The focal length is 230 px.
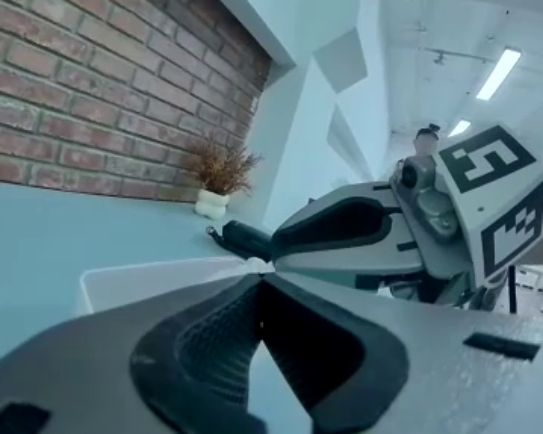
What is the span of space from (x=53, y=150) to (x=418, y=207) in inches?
25.24

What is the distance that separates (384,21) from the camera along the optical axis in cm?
187.9

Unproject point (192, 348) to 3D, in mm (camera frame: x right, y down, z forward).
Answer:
(-22, 40, 64)

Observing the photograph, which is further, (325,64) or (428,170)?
(325,64)

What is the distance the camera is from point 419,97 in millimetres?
3281

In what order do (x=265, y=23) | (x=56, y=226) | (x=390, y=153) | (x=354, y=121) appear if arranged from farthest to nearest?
1. (x=390, y=153)
2. (x=354, y=121)
3. (x=265, y=23)
4. (x=56, y=226)

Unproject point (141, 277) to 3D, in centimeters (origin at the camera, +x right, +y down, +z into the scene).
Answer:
(-12.8, 6.5, 21.3)

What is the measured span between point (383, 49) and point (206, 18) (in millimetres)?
2745

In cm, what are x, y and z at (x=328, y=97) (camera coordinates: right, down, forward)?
(30.7, -60.3, 105.3)

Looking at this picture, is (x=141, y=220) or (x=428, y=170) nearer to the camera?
(x=428, y=170)

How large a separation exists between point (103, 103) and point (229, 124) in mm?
474

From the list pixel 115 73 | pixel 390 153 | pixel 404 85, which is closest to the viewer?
pixel 115 73

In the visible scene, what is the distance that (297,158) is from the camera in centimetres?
97.7

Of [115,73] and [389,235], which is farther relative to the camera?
[115,73]

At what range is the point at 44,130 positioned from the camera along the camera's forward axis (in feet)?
1.102

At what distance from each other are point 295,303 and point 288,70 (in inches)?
39.17

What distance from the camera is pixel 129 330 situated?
0.194ft

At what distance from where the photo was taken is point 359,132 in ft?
6.653

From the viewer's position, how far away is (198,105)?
0.661m

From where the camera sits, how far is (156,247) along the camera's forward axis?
41.1 centimetres

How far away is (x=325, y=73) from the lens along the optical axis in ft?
3.063

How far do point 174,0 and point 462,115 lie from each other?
4.969m

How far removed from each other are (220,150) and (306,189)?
0.516 meters
